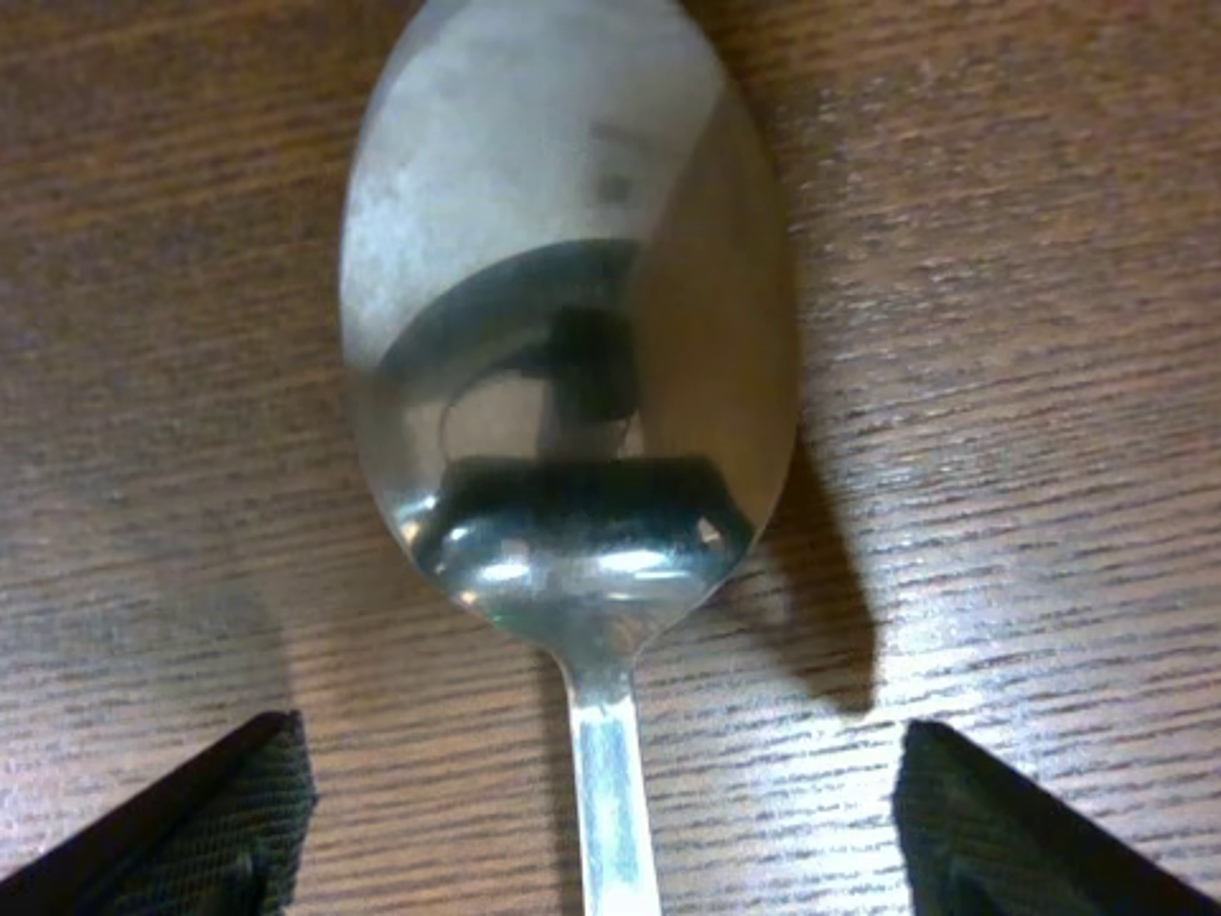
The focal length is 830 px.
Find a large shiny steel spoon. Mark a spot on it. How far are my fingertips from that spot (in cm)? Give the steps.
Where the fingertips would meet: pixel (593, 758), depth ≈ 9.5 cm
Large shiny steel spoon: pixel (571, 316), depth ≈ 7.1 cm
Ahead = object depth - fingertip depth = 7.1 - 9.5 = -2.4 cm
Right of the fingertips ≈ -0.2 cm
Down from the fingertips ≈ -4.7 cm
Distance = sqrt(ahead^2 + right^2 + down^2) = sqrt((-2.4)^2 + (-0.2)^2 + (-4.7)^2) = 5.3 cm
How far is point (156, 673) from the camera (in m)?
0.101
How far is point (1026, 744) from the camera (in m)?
0.106
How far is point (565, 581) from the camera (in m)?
0.075
